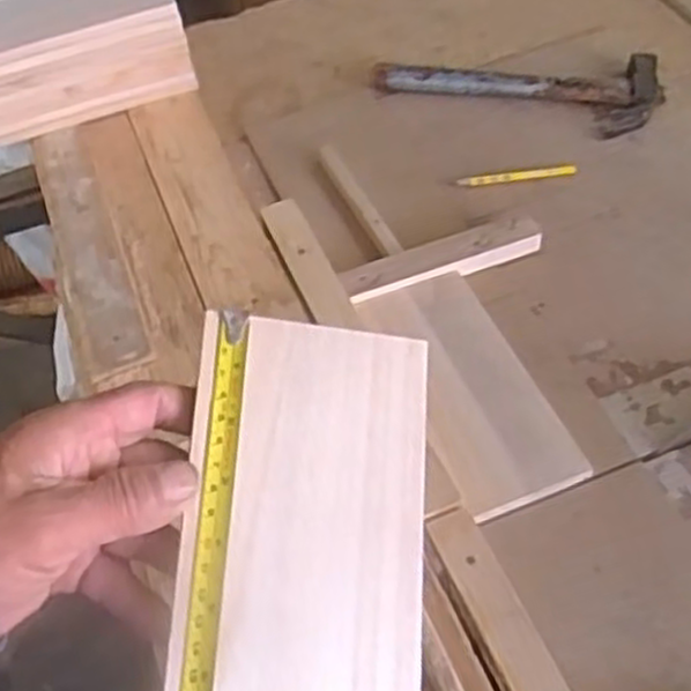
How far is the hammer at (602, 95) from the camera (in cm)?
89.2
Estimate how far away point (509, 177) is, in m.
0.835
